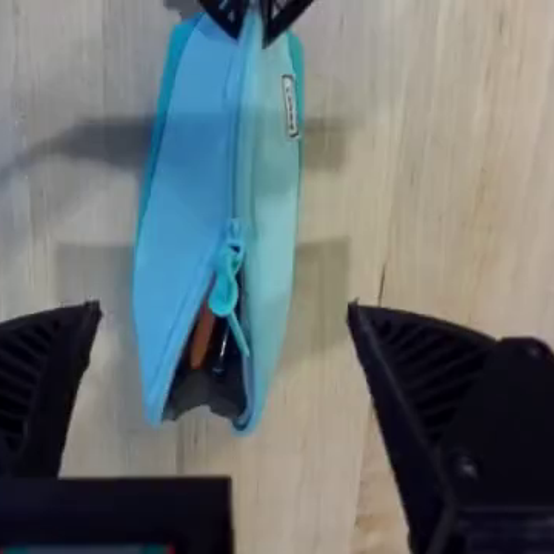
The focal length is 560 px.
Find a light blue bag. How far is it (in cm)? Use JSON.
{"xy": [217, 230], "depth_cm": 26.3}
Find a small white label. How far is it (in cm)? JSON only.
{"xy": [285, 77], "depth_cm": 29.1}
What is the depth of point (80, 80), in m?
0.33
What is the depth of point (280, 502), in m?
0.42
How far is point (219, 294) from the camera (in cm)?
25.8
